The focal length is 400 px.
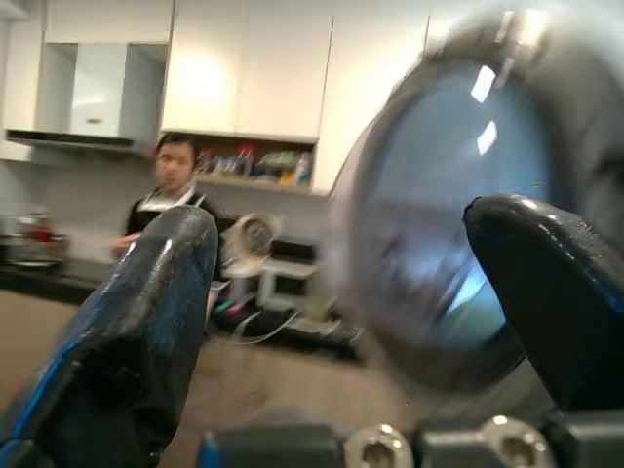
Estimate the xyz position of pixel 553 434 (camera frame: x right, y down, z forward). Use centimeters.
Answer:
(3.8, 3.3, 6.2)

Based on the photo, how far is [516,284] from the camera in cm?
8.5

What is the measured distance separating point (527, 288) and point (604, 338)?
0.019 m

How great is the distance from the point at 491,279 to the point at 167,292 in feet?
0.239

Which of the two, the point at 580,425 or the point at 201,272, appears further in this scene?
the point at 201,272

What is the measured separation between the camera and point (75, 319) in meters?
0.061

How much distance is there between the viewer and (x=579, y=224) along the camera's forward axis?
75 millimetres

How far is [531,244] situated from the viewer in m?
0.079

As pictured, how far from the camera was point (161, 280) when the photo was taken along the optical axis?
0.213 ft

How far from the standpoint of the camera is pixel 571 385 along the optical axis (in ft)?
0.232

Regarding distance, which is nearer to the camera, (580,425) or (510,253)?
(580,425)

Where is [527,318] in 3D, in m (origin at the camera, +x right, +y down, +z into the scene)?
(0.044, 0.019, 0.081)

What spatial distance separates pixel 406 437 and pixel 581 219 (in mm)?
53

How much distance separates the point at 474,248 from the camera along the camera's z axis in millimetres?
102

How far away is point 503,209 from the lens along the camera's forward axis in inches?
3.44

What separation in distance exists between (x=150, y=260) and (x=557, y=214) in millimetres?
77
